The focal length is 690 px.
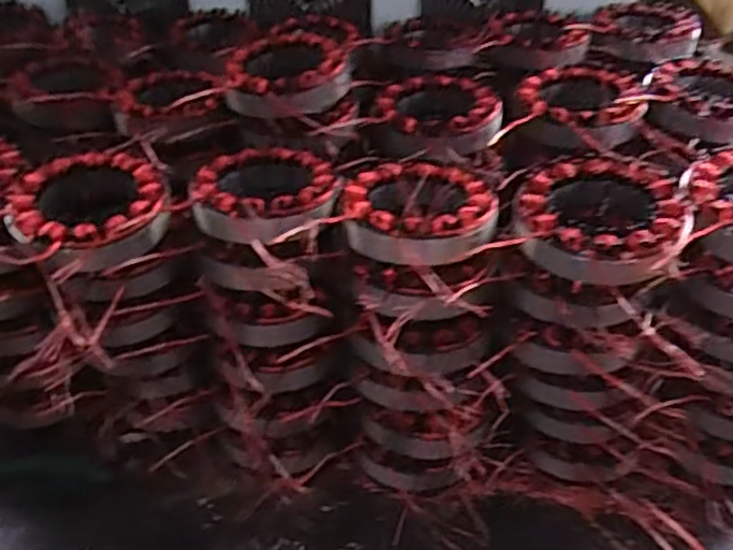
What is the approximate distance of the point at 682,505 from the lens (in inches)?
17.50

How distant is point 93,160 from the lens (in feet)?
1.354

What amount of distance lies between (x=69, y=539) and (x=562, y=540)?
30.4cm

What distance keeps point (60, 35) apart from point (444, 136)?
35.6 centimetres

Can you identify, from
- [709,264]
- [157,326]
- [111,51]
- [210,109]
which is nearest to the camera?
[709,264]

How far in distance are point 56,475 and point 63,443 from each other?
0.022 metres

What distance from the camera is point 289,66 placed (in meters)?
0.515

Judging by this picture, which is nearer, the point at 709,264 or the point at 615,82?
the point at 709,264

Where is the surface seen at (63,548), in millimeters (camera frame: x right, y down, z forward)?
(-185, 167, 415)

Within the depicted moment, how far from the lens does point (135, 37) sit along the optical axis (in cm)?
57.9

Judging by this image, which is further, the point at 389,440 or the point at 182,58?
the point at 182,58

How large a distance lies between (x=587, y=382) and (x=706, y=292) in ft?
0.266

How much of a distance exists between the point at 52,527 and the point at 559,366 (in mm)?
326

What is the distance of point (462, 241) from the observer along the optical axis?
1.214 feet

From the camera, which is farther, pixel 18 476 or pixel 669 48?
pixel 669 48

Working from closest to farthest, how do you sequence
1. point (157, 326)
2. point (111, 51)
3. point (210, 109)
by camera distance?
point (157, 326) → point (210, 109) → point (111, 51)

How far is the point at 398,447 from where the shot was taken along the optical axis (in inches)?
16.78

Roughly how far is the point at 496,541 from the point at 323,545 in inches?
4.14

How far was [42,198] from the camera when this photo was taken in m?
0.384

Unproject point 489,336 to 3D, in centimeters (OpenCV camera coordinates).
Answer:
(7.1, 3.6, 40.4)

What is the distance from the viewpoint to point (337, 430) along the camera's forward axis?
1.520ft

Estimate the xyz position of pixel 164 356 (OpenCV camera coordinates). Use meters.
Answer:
(-0.127, 0.051, 0.431)

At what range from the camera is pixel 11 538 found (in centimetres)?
42.2
